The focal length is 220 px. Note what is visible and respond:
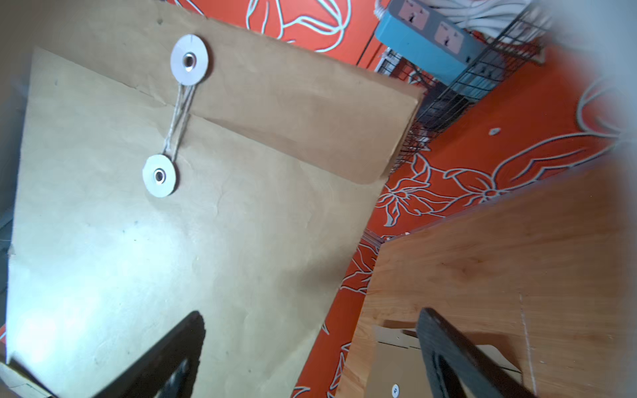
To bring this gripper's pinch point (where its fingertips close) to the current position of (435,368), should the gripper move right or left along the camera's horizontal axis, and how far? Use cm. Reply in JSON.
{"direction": "right", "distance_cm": 4.6}

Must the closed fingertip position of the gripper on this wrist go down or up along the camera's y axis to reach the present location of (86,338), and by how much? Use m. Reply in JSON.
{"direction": "down", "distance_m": 0.049}

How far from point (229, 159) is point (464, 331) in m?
0.441

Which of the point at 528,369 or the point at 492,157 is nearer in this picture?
the point at 528,369

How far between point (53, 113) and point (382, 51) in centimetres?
40.5

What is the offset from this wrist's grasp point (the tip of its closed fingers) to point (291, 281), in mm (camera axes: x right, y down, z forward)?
(-14, 4, 53)

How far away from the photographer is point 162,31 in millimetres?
141

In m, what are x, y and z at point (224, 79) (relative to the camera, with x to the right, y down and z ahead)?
(-0.053, -0.066, 0.137)

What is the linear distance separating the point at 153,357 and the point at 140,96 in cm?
15.6

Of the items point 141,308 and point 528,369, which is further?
point 528,369

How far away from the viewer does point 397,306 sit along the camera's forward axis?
517 mm

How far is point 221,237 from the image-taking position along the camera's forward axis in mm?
152

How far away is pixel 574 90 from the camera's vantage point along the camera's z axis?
34.0 cm

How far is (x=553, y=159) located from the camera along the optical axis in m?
0.395

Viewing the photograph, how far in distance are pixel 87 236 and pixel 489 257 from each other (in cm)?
53.0

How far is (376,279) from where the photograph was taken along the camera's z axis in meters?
0.641

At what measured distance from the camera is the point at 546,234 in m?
0.331

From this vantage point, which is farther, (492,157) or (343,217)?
(492,157)

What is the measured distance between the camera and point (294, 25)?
16.34 inches

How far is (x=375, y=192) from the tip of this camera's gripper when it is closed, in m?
0.073

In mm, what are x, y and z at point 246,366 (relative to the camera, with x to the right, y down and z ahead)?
(-46, 114, 157)

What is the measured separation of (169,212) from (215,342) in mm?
92

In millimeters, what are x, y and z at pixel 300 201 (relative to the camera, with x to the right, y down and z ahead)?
(-7, 5, 141)

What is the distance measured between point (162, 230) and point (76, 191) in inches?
2.86

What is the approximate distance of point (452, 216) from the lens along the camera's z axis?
0.510 metres

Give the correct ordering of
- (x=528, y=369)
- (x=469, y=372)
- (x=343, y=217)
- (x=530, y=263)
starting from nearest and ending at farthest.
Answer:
(x=469, y=372), (x=343, y=217), (x=528, y=369), (x=530, y=263)

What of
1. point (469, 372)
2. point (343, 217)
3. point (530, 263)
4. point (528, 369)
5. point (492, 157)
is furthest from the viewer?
point (492, 157)
